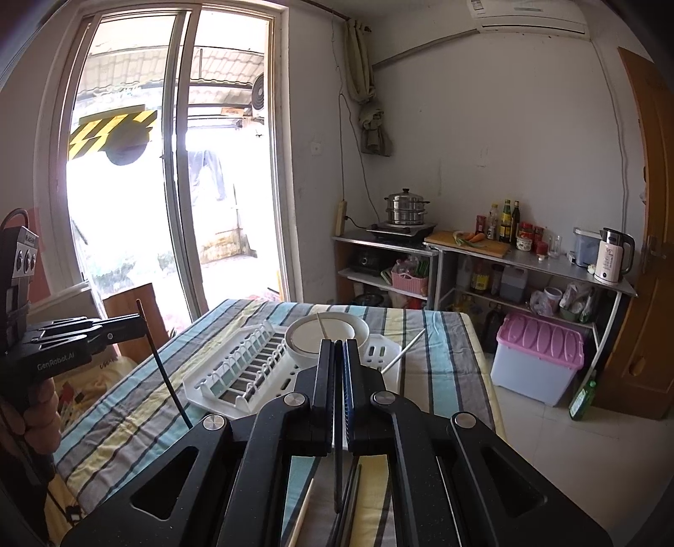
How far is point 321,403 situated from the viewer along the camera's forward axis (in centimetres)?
7.7

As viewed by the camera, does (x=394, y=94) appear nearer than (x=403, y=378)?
No

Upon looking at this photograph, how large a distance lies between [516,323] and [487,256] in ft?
1.597

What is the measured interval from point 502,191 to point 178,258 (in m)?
1.908

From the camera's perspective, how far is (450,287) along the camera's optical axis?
1480 millimetres

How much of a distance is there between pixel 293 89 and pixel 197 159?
1.867 m

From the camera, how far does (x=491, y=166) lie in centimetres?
128.5

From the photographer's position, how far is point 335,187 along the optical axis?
163.4 centimetres

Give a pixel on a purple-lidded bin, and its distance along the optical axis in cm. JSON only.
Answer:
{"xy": [539, 358], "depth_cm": 92.9}

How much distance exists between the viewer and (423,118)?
58.04 inches

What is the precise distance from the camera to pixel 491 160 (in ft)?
4.176

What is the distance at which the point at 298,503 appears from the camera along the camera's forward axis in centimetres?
23.2

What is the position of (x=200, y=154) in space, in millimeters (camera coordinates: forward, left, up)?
(2492, 1587, 1516)

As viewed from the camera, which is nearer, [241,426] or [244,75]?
[241,426]

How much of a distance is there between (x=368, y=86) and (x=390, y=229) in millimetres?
1063

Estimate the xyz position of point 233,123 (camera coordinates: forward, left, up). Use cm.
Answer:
(278.1, 135.5, 211.5)

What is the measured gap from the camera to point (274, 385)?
1.442ft

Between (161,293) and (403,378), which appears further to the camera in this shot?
(161,293)
